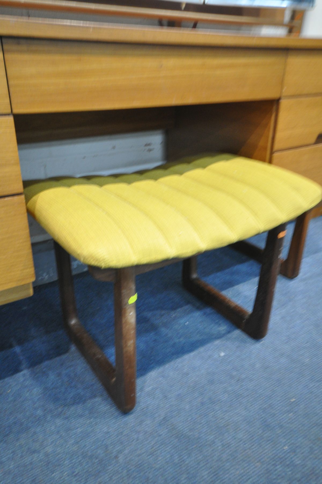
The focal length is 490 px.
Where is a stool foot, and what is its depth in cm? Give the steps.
Location: (123, 333)
Endpoints: (57, 243), (131, 409)
Size in the image = sqrt((131 - 57)^2 + (409 - 243)^2) = 182 px
Real size: about 41.0 cm
Distance from the camera = focal length * real size / size in the image = 490 * 41.0 / 182 = 110.4 cm
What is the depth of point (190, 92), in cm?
117.1
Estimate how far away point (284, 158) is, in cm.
146.2
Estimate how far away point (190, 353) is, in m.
1.29
